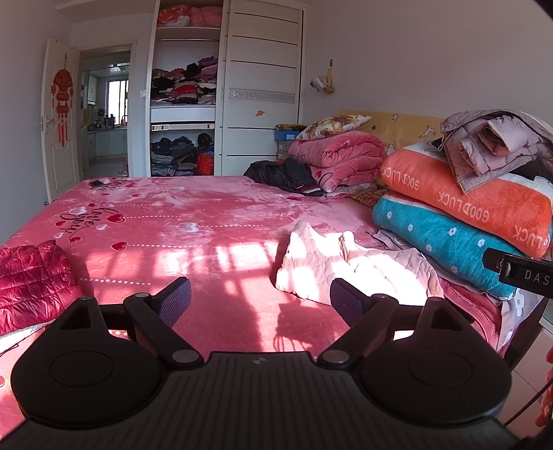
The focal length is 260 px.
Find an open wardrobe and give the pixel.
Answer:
(187, 93)

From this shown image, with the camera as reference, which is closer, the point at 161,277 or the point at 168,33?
the point at 161,277

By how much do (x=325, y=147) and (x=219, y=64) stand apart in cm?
168.5

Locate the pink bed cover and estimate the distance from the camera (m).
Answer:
(194, 222), 0.919 m

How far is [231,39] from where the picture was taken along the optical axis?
2165 mm

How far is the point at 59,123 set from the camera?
6.493ft

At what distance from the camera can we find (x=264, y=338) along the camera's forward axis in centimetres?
44.4

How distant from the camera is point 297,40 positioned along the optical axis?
92.39 inches

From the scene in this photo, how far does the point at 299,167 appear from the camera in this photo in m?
1.470

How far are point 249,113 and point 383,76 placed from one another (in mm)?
1460

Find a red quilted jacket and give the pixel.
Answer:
(31, 284)

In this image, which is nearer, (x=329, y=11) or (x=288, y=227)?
(x=288, y=227)

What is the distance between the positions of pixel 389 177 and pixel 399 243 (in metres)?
0.237

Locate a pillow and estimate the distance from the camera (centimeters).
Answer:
(335, 126), 137.7 centimeters

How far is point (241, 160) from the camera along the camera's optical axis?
2.676 metres

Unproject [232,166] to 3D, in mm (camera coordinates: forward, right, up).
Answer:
(2677, -313, 545)

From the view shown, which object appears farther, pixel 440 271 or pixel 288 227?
pixel 288 227

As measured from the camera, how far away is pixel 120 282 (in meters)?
0.544

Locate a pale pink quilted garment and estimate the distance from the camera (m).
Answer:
[349,267], 0.610 m

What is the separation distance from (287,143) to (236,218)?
1664 mm

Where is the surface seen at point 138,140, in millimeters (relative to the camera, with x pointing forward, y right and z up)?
(2447, -1326, 839)

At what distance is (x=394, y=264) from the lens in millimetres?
617
